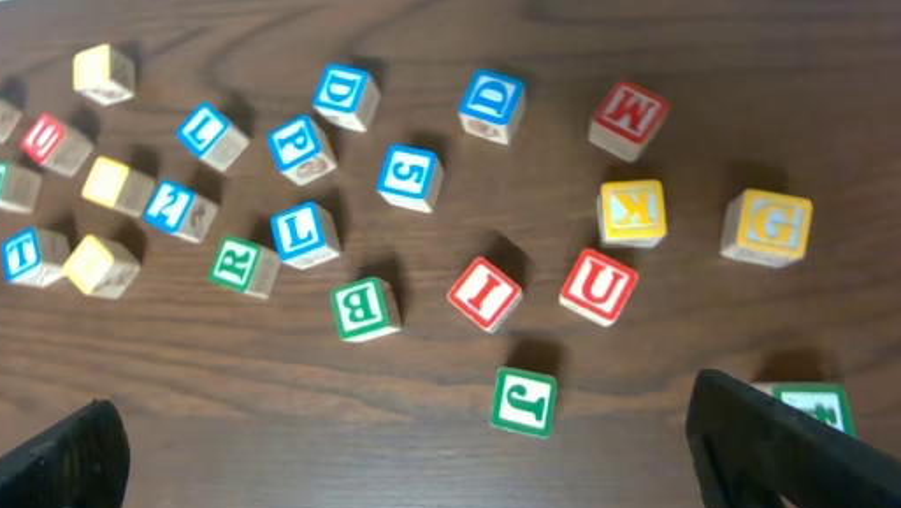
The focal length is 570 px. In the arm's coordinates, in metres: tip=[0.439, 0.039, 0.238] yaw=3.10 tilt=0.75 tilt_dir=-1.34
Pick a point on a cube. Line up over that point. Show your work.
Cube: pixel (366, 312)
Going straight down, the gripper lands at: (493, 412)
Offset right in the picture ≈ -0.068 m
Offset up in the picture ≈ 0.053 m
Picture right, in the arm's axes = (cos(yaw), sin(yaw)) = (cos(3.10), sin(3.10)) = (-0.999, 0.042)
Picture up, in the arm's axes = (-sin(yaw), cos(yaw)) = (-0.042, -0.999)
Move = offset right · picture right + offset up · picture up = -0.068 · (-0.999, 0.042) + 0.053 · (-0.042, -0.999) = (0.066, -0.056) m
New position = tip + move = (0.439, 0.039) + (0.066, -0.056) = (0.505, -0.017) m
Distance to move = √(0.066² + (-0.056)²) = 0.087 m
Lined up to begin with (within 0.02 m)? 0.087 ≥ 0.02, so no
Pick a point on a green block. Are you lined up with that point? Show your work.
Green block: pixel (526, 389)
Going straight down, the gripper lands at: (493, 412)
Offset right in the picture ≈ 0.018 m
Offset up in the picture ≈ 0.011 m
Picture right, in the arm's axes = (cos(yaw), sin(yaw)) = (cos(3.10), sin(3.10)) = (-0.999, 0.042)
Picture up, in the arm's axes = (-sin(yaw), cos(yaw)) = (-0.042, -0.999)
Move = offset right · picture right + offset up · picture up = 0.018 · (-0.999, 0.042) + 0.011 · (-0.042, -0.999) = (-0.018, -0.010) m
New position = tip + move = (0.439, 0.039) + (-0.018, -0.010) = (0.421, 0.029) m
Distance to move = √((-0.018)² + (-0.010)²) = 0.021 m
Lined up (within 0.02 m)? 0.021 ≥ 0.02, so no
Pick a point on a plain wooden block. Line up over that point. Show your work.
Plain wooden block: pixel (100, 268)
Going straight down, the gripper lands at: (493, 412)
Offset right in the picture ≈ -0.252 m
Offset up in the picture ≈ 0.088 m
Picture right, in the arm's axes = (cos(yaw), sin(yaw)) = (cos(3.10), sin(3.10)) = (-0.999, 0.042)
Picture up, in the arm's axes = (-sin(yaw), cos(yaw)) = (-0.042, -0.999)
Move = offset right · picture right + offset up · picture up = -0.252 · (-0.999, 0.042) + 0.088 · (-0.042, -0.999) = (0.248, -0.098) m
New position = tip + move = (0.439, 0.039) + (0.248, -0.098) = (0.687, -0.059) m
Distance to move = √(0.248² + (-0.098)²) = 0.267 m
Lined up to begin with (within 0.02 m)? 0.267 ≥ 0.02, so no
